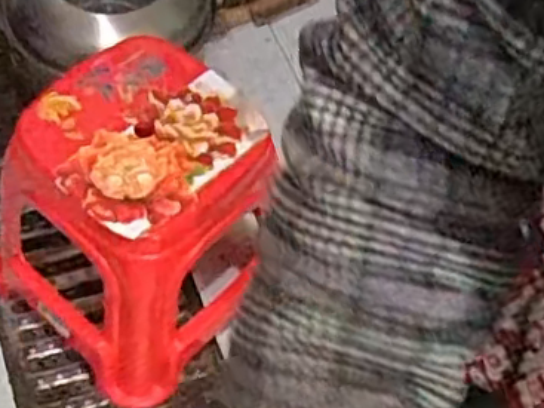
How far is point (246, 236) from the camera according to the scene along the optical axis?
1059 millimetres

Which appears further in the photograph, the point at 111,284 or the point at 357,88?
the point at 111,284

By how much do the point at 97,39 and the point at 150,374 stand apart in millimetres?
423

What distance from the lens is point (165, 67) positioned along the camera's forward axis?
92.8 centimetres

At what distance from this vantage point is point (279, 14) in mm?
1298

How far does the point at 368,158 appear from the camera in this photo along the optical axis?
31.2cm

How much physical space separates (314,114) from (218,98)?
61.7cm

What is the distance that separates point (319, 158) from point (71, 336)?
76.3 cm

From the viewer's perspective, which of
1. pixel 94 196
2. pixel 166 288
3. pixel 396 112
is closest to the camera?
pixel 396 112

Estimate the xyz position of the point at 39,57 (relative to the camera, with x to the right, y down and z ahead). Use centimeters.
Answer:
(-29.6, -18.7, 107.7)

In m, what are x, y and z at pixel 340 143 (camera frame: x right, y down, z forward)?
(0.023, -0.021, 0.314)

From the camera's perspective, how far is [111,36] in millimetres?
1063

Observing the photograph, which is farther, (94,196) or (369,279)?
(94,196)

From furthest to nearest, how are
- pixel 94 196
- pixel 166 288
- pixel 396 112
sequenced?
pixel 166 288
pixel 94 196
pixel 396 112

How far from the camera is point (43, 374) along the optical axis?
104.8 centimetres

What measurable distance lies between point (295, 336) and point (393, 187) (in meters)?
0.063

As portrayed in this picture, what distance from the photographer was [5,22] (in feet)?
3.405

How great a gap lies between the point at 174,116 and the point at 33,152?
153 mm

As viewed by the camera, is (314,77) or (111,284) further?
(111,284)

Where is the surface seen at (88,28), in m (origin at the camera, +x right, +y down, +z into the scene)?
(-0.229, -0.218, 1.063)

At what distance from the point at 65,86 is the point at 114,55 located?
62mm

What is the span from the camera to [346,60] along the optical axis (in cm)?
30.9

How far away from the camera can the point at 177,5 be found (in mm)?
1056
